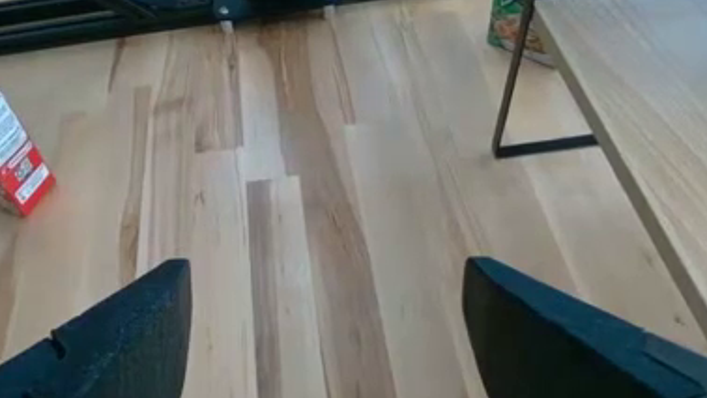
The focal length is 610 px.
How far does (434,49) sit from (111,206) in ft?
1.093

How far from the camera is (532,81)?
0.562 m

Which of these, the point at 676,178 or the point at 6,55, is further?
the point at 6,55

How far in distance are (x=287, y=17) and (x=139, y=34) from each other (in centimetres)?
16.0

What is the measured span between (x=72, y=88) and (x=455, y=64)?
1.232ft

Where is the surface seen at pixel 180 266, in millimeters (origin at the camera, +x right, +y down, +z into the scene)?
(-30, 12, 102)

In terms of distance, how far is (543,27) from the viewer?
14.99 inches

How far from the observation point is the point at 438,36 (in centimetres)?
60.2

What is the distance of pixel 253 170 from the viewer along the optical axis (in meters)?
0.506

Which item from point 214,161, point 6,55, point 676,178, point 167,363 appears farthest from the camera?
point 6,55

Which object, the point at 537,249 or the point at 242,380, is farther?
the point at 537,249

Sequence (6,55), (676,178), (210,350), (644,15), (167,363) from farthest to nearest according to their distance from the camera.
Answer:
(6,55) > (210,350) > (644,15) > (676,178) > (167,363)

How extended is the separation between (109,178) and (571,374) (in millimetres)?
489

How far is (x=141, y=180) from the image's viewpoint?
1.644ft

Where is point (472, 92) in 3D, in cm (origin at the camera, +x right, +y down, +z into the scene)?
(10.3, -9.5, 55.4)

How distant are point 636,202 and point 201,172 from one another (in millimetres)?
331

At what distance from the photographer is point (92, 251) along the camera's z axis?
459 mm

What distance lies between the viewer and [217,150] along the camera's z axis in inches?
20.46

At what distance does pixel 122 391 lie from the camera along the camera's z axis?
70 mm

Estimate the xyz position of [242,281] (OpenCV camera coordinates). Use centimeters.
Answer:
(-8.3, 6.1, 44.3)

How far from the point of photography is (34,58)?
1.983 feet

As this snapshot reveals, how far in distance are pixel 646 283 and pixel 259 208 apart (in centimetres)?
28.0

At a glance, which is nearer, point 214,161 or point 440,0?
point 214,161
